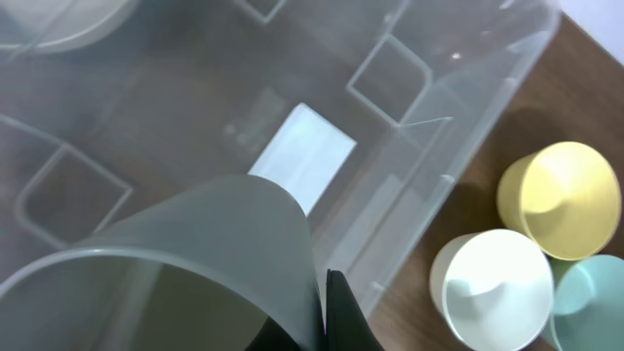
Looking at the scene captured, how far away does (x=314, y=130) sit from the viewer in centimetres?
32.2

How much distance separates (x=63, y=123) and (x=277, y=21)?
8.76 inches

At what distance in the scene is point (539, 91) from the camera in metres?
0.373

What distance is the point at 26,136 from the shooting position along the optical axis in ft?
0.915

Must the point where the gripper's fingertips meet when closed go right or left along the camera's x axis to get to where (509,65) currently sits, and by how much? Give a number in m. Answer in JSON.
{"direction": "right", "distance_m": 0.142}

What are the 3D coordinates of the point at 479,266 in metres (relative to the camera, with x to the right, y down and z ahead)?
(0.186, 0.101, 0.345)

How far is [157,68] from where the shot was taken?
0.300m

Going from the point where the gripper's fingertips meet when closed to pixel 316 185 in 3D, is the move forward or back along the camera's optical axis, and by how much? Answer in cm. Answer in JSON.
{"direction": "forward", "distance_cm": 22.5}

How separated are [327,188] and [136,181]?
18.2 cm

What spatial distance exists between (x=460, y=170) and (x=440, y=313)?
0.207 meters

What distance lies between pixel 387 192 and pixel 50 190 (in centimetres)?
31.9

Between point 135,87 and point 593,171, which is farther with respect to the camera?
point 593,171

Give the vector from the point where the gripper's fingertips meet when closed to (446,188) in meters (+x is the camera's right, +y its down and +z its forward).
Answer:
(0.088, -0.026, 0.107)

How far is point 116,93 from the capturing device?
0.961 ft

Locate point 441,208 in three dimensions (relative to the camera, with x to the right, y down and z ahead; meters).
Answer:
(0.144, 0.037, 0.344)

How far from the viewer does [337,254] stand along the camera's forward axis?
32.1 centimetres

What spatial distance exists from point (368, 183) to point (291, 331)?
0.906 ft

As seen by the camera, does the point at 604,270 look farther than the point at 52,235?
Yes

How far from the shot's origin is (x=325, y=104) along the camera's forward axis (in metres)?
0.325

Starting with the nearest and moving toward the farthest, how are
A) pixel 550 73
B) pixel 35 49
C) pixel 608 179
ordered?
pixel 35 49 → pixel 608 179 → pixel 550 73

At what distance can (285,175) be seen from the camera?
315 millimetres

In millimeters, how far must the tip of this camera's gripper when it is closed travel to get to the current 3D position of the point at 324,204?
227

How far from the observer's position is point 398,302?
1.086ft

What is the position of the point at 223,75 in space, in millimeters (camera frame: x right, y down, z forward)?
(-84, -97, 310)

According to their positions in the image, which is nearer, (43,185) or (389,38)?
(43,185)

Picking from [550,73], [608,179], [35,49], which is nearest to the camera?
[35,49]

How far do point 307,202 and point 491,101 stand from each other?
181mm
